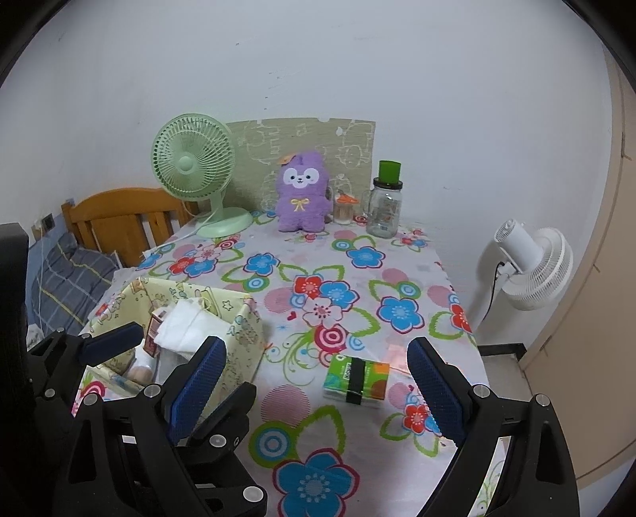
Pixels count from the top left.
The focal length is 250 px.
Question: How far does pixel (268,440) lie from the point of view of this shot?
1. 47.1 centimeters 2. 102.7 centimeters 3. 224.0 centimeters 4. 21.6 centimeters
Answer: 4.

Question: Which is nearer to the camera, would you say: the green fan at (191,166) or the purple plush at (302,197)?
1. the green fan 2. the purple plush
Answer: 1.

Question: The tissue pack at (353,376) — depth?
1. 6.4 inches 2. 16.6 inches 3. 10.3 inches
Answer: 3.

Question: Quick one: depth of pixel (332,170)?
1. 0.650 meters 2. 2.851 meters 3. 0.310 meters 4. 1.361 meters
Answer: 1.

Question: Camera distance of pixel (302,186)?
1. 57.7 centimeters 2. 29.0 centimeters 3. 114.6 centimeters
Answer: 1.

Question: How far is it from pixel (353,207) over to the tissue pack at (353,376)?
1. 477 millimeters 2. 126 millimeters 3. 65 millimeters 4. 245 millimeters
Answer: 1.

